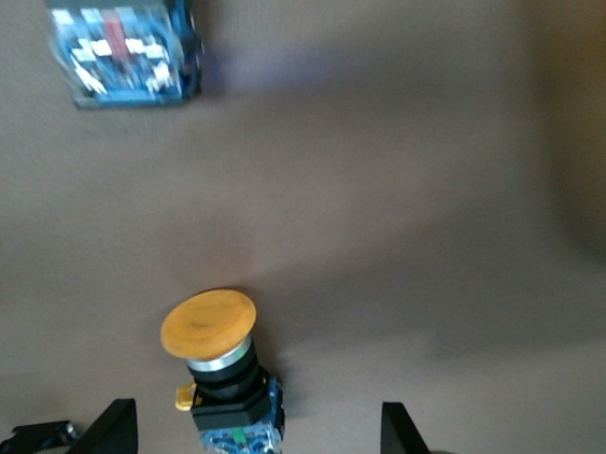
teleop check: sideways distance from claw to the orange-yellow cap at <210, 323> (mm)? left by 21 mm
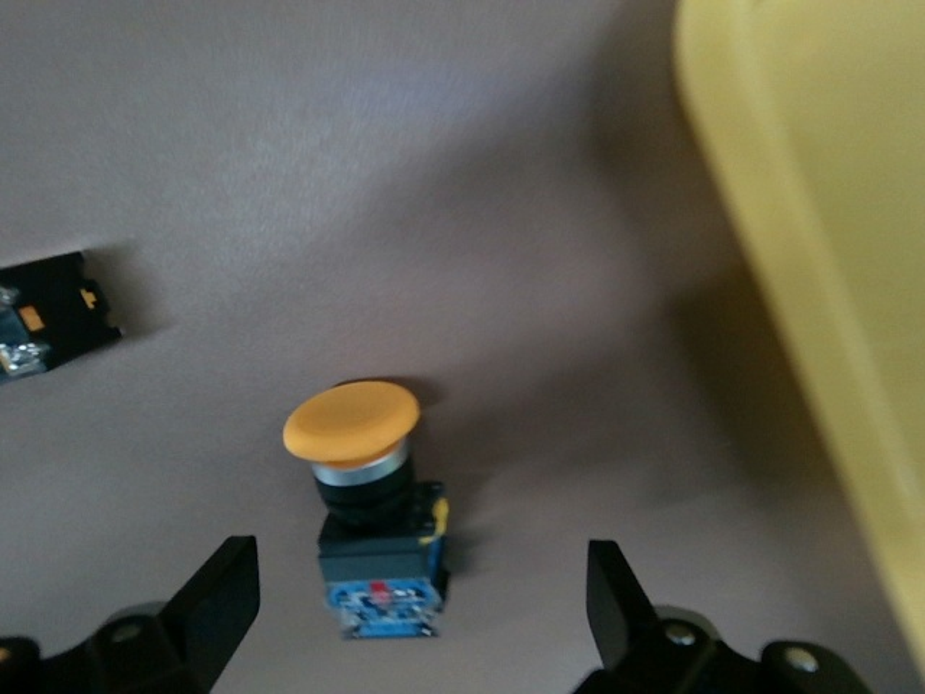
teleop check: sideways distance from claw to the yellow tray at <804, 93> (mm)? right by 100 mm
